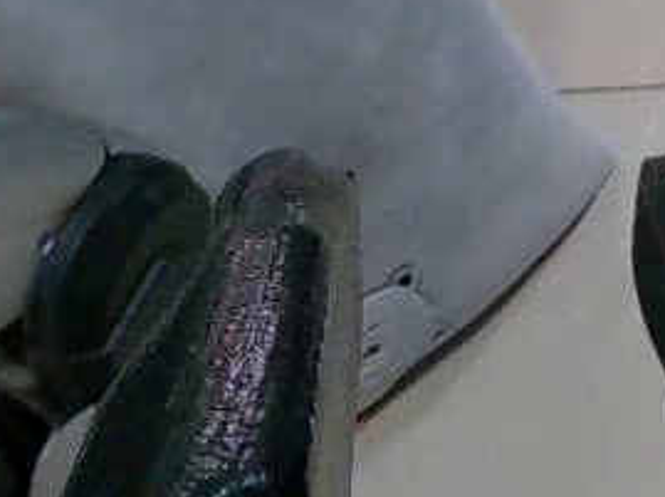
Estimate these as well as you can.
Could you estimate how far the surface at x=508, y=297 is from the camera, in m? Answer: 0.560 metres.
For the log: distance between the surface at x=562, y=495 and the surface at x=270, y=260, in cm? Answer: 47.2 centimetres.
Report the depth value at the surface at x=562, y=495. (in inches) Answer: 20.1 inches.
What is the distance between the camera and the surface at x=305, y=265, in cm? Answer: 7.1 centimetres.
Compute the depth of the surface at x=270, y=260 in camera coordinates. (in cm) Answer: 7.1 centimetres.
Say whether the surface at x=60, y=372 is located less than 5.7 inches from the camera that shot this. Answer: No.
